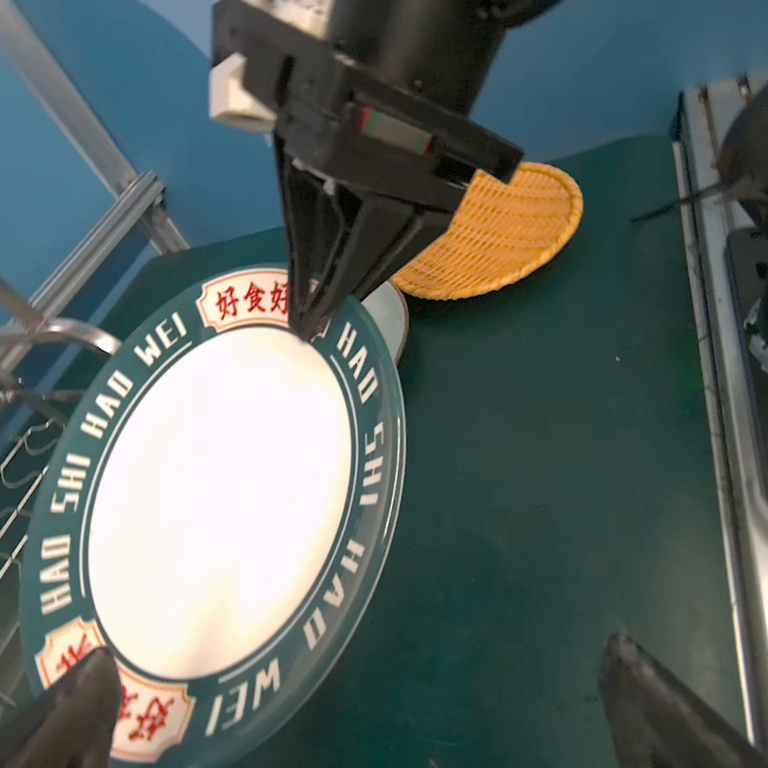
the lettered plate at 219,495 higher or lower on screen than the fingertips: higher
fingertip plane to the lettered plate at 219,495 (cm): 9.9
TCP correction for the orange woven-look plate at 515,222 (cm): right: 14.2, then up: 1.4
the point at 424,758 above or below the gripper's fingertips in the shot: below
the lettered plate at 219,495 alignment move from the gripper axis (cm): left: 6.0, then down: 4.6
